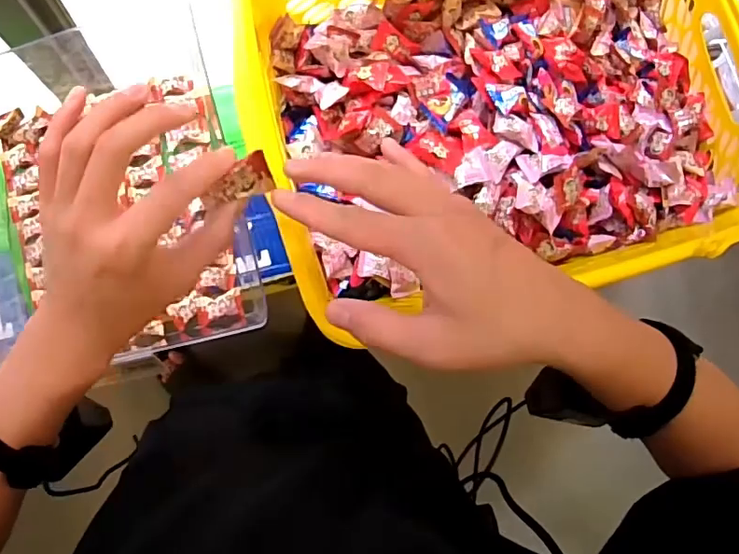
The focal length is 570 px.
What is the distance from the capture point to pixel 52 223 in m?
0.259

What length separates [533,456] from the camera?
2.284 meters

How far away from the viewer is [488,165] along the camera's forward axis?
0.436m

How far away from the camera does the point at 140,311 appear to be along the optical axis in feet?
0.940

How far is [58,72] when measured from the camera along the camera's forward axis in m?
0.518

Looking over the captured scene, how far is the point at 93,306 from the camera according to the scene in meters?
0.267

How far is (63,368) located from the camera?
0.281 meters

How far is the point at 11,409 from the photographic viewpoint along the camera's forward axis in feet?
0.916

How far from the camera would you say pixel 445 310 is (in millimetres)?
263
